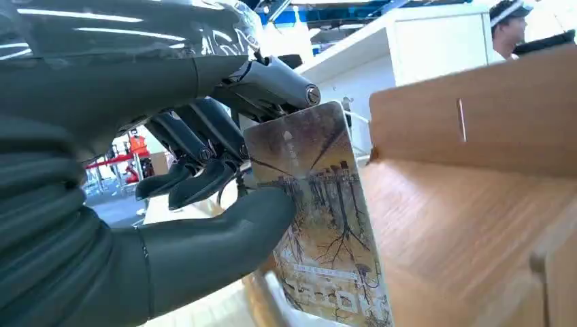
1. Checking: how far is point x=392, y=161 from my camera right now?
approx. 26.2 centimetres
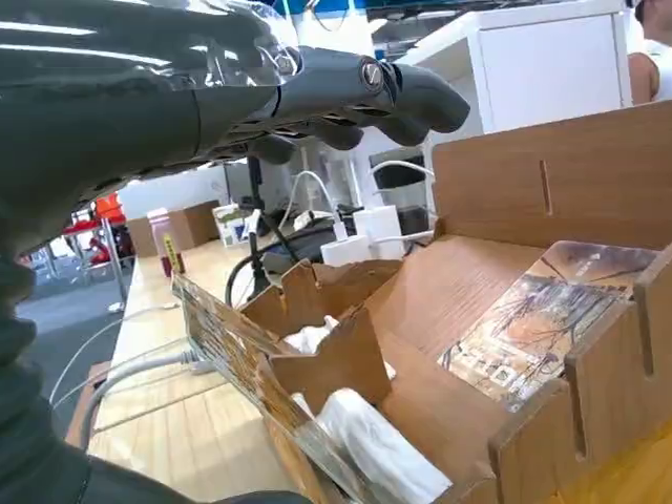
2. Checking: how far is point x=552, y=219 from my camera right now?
approx. 22.1 centimetres
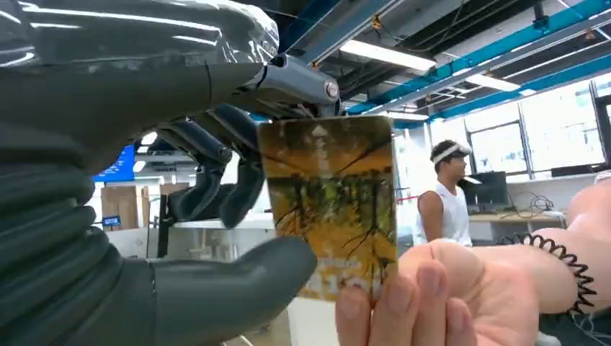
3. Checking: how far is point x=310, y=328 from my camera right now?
approx. 41.4 centimetres
